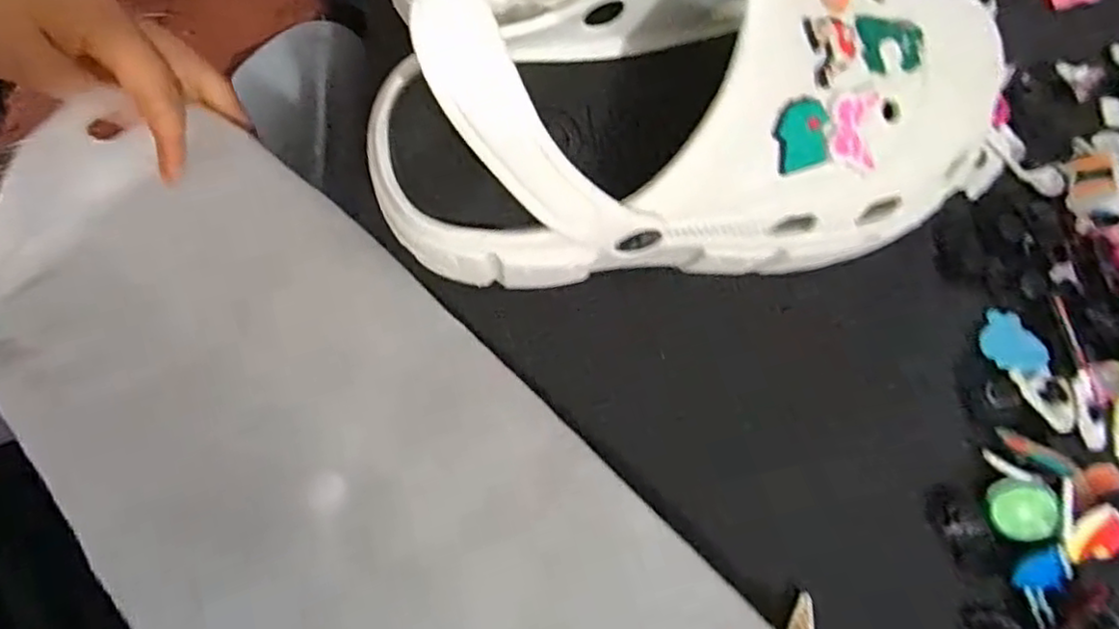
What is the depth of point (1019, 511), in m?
0.271
